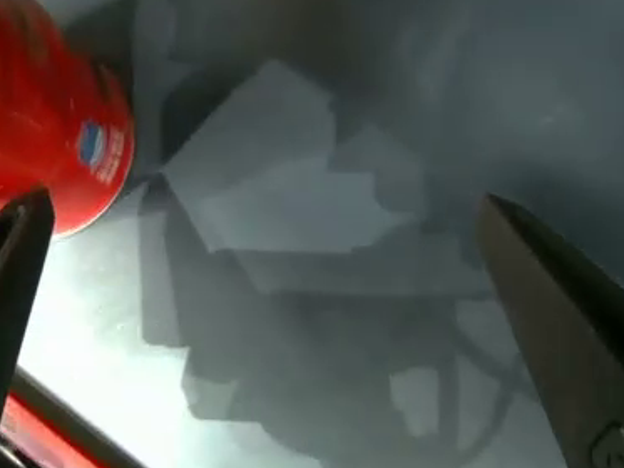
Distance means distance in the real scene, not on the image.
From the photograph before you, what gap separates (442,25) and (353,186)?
0.227ft

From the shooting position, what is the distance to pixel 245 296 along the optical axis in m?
0.192

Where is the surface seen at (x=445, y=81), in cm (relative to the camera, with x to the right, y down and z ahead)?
(4.8, -5.7, 21.1)

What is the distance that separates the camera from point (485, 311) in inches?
7.93

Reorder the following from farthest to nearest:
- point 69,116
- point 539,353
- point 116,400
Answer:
point 116,400 > point 69,116 > point 539,353

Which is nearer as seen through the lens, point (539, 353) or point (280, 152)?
point (539, 353)

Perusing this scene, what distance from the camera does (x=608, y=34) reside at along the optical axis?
21.3 centimetres

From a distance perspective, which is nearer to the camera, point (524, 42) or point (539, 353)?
point (539, 353)

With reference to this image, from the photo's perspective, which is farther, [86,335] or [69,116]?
[86,335]

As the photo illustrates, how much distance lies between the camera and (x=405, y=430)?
0.193 m

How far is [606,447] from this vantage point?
86 millimetres

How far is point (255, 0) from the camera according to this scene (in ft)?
0.677

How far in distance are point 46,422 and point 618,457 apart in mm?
166

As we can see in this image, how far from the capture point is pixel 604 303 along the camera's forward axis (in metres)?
0.093

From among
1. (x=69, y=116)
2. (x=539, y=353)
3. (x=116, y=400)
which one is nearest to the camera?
(x=539, y=353)

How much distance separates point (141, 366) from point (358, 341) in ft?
0.251

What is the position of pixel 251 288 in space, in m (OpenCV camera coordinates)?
(-0.022, 0.019, 0.193)

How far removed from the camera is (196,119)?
199 mm

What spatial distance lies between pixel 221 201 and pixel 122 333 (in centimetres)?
5.9

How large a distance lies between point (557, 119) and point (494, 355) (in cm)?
8.9

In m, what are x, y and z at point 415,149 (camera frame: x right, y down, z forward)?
(0.037, -0.031, 0.207)

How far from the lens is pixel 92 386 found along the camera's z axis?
0.604ft

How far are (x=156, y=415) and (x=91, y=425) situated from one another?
23 millimetres
